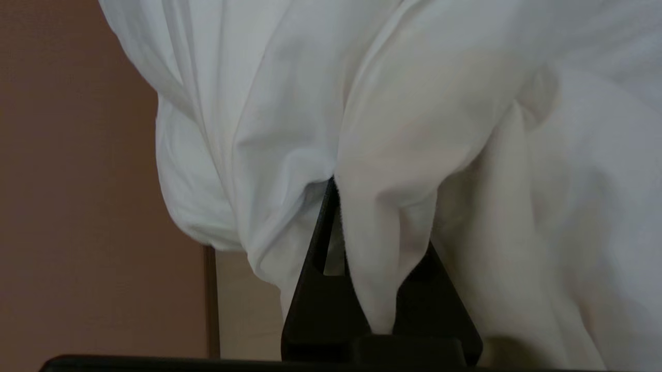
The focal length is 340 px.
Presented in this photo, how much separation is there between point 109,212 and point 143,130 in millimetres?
353

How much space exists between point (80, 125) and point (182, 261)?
21.73 inches

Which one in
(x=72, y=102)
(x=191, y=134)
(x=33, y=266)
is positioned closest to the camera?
(x=191, y=134)

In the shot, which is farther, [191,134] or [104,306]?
[104,306]

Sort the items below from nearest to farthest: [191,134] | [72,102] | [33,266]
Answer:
1. [191,134]
2. [33,266]
3. [72,102]

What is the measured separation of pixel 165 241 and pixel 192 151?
94.0 cm

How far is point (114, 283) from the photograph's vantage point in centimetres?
98.8

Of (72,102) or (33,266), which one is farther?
(72,102)

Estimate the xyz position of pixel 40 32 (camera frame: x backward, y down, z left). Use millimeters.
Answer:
(-1100, -518, 954)

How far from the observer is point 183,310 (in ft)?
3.672

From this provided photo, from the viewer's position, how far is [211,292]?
121.5cm

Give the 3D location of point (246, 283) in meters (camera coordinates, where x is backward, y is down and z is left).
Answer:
(-1.101, 0.304, 0.276)

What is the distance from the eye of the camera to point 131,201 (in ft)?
3.678

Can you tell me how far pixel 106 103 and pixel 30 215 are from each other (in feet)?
1.544

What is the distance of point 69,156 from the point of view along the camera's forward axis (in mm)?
1027

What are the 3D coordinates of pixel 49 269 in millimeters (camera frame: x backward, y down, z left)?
(-884, 211, 744)

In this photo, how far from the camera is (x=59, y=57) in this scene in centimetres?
111.5

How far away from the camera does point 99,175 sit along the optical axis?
107.3 cm

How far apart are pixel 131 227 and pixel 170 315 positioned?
12.28 inches

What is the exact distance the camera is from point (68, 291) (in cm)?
89.8

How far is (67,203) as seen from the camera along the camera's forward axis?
3.198 ft

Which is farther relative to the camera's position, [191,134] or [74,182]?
[74,182]

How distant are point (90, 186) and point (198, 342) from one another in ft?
1.987
